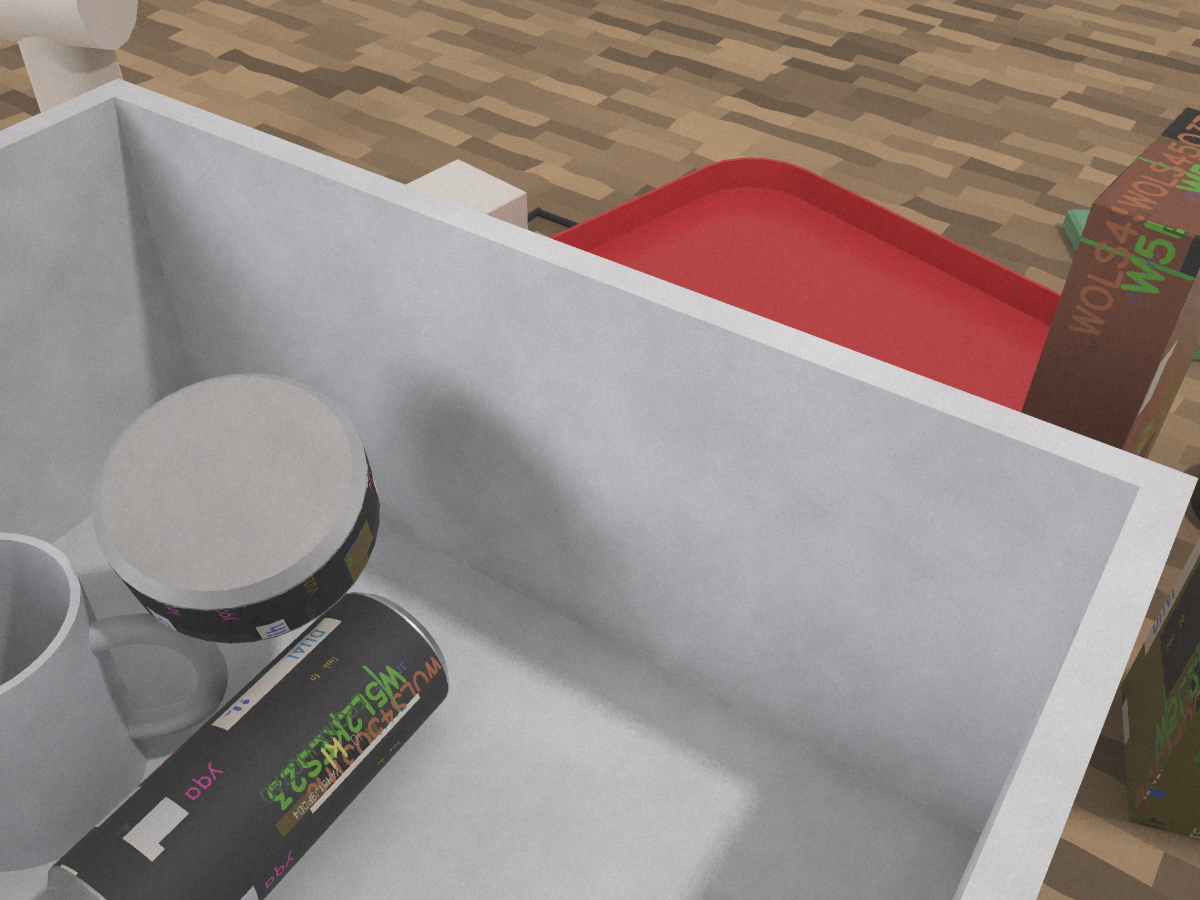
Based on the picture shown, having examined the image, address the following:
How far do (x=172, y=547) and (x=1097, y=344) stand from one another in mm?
315

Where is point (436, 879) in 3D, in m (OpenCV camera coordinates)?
(-0.054, 0.142, 0.386)

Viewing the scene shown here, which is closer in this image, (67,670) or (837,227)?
(67,670)

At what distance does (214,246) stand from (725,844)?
0.970 ft

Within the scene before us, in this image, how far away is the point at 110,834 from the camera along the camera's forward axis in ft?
1.11

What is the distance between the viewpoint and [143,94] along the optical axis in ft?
1.44

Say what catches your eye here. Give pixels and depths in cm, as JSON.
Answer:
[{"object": "can", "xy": [238, 507], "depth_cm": 35.6}, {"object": "box", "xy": [1129, 301], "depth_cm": 39.1}]

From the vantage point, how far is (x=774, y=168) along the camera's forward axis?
715 mm

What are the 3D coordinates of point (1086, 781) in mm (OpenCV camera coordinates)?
(176, 120, 420)

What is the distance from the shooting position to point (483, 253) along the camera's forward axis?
373 mm

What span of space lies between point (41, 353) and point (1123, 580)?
39.1cm

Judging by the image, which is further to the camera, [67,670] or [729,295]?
[729,295]

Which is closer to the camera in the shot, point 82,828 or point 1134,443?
point 82,828

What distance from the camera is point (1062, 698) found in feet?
0.79

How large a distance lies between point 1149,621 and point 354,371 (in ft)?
1.11

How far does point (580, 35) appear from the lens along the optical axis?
900mm

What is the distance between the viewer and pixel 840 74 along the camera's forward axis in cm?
85.6

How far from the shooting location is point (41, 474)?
47.5 cm
